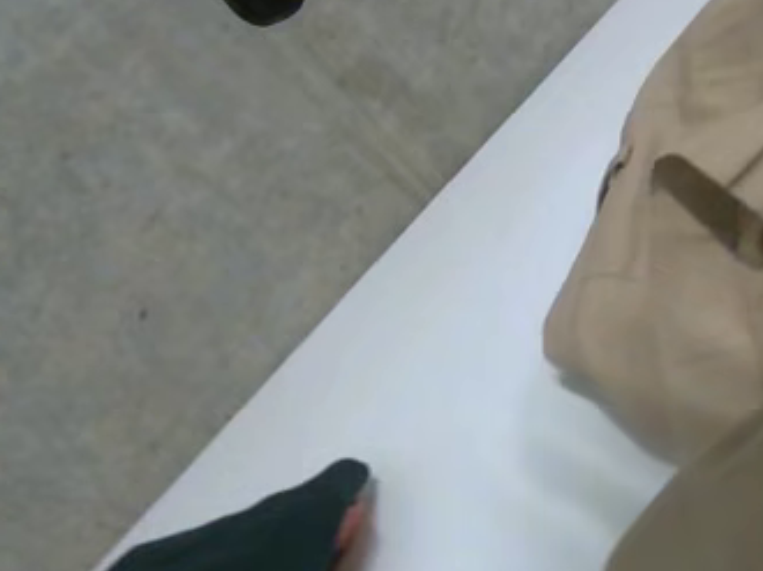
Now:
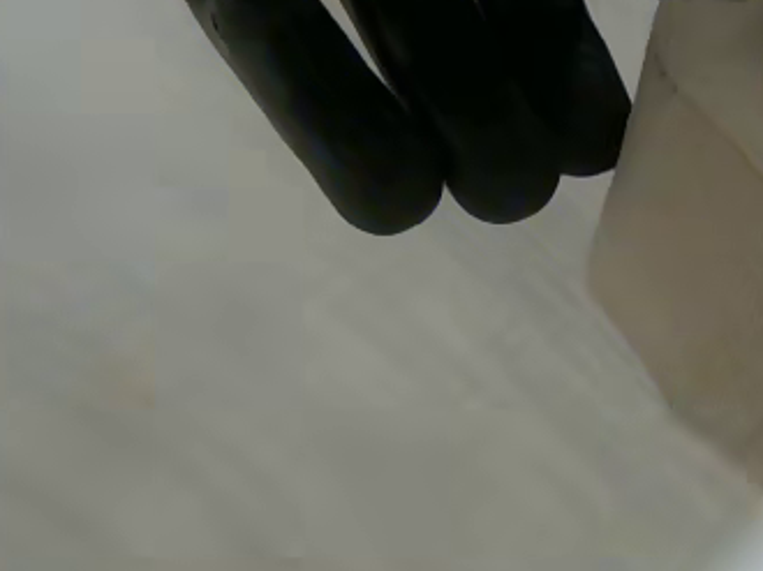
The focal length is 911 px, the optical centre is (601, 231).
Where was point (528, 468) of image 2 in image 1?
[170, 155]
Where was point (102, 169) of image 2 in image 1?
out of view
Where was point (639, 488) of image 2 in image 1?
[289, 183]
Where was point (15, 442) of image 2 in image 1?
out of view
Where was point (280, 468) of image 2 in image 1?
out of view
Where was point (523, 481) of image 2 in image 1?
[166, 168]
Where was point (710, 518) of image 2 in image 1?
[362, 216]
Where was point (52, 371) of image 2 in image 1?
out of view
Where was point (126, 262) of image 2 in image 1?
out of view
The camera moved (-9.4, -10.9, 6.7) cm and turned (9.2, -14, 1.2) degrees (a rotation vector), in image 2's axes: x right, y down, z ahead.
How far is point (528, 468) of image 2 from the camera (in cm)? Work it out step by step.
In image 1: (170, 155)
Lens distortion: small
Without the rotation = (170, 155) rotated by (-9.2, 14, -1.2) degrees = (419, 309)
Disparity in y = 309 - 468 = -159 px
Pixels from centre = 309 - 231 = 78 px
Depth = (focal length · move down - pixels from centre · move ahead) / disparity = (911 · (-10.9) - 78 · 6.7) / (-159) = (-9929.9 - 522.6) / (-159) = -10452.5 / (-159) = 65.7 cm
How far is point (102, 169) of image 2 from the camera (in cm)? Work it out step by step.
In image 1: out of view, so can't triangulate
Depth ≈ 58.2 cm
